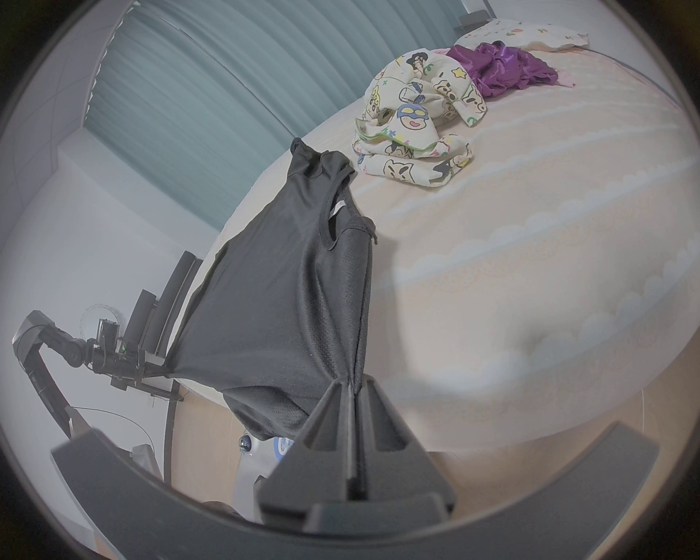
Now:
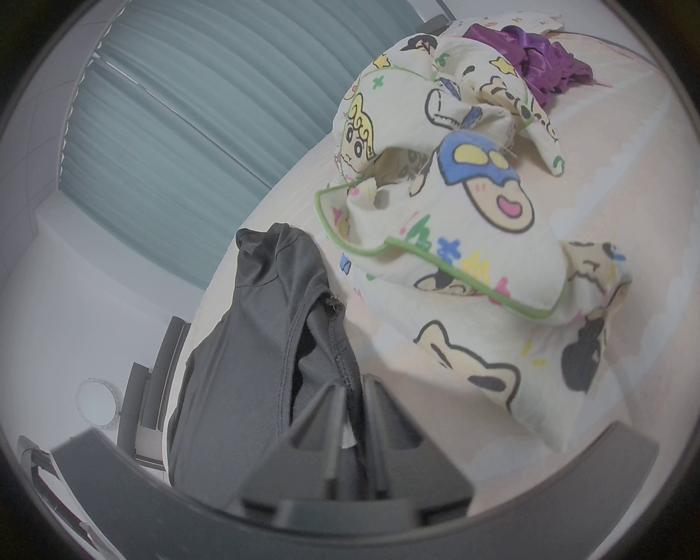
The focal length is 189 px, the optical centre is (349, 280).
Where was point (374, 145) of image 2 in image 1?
[379, 106]
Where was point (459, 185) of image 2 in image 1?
[399, 118]
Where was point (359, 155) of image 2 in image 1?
[373, 110]
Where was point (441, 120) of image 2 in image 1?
[404, 99]
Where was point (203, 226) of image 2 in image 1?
[228, 169]
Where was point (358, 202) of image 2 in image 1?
[369, 124]
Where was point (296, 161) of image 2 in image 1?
[326, 119]
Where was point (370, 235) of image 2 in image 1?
[371, 133]
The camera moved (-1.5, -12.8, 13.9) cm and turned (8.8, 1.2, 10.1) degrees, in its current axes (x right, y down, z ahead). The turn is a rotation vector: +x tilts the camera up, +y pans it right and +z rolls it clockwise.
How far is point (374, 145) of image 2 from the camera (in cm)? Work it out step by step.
Match in image 1: (379, 106)
Lens distortion: too large to triangulate
Depth ≈ 8.3 cm
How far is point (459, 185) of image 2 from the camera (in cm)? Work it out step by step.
Match in image 1: (399, 118)
Lens distortion: too large to triangulate
Depth ≈ 5.5 cm
